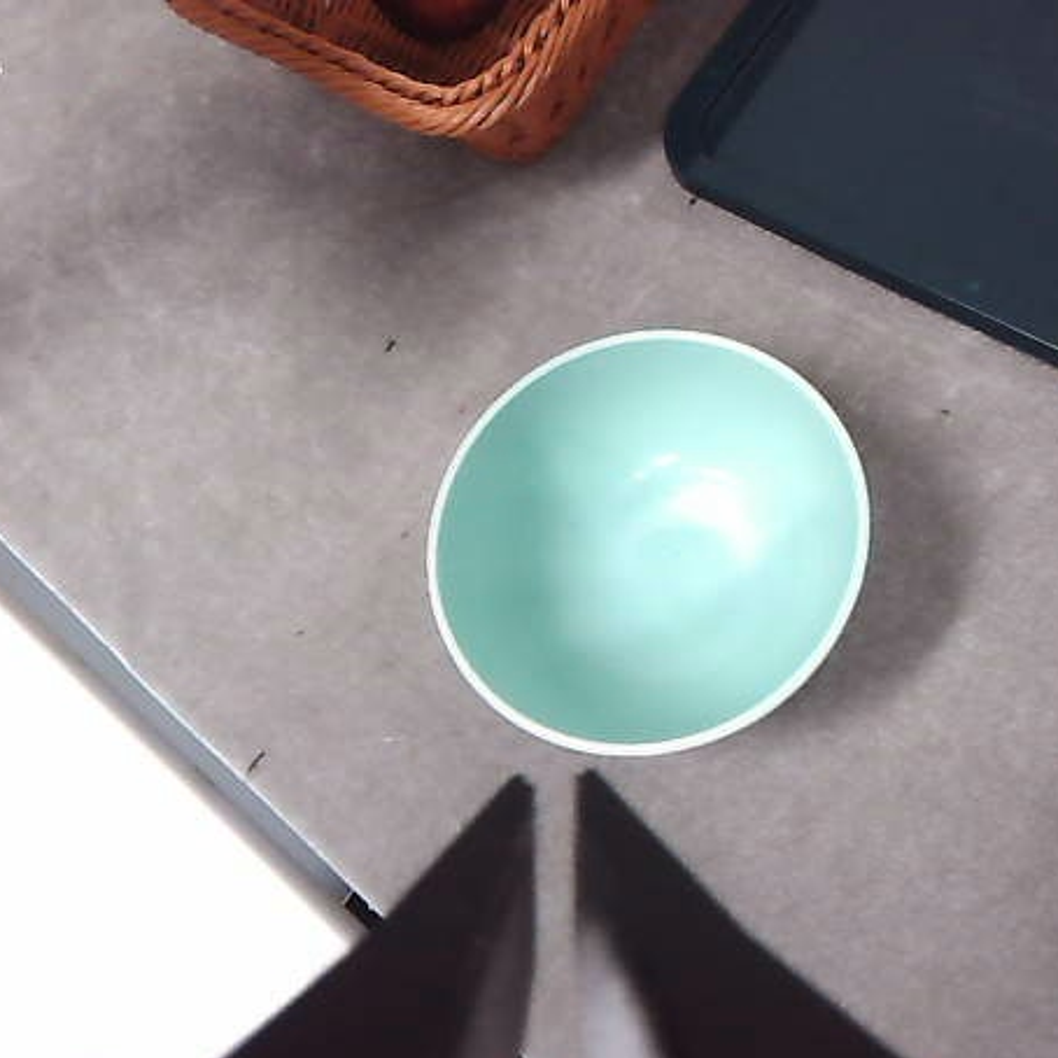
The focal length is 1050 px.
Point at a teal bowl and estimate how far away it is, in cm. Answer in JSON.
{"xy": [649, 537], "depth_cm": 33.7}
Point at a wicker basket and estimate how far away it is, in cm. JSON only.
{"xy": [509, 87], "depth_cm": 33.4}
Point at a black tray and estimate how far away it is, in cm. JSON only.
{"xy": [1052, 168], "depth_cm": 32.9}
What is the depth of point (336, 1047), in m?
0.07
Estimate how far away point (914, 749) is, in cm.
29.3
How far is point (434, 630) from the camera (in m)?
0.35
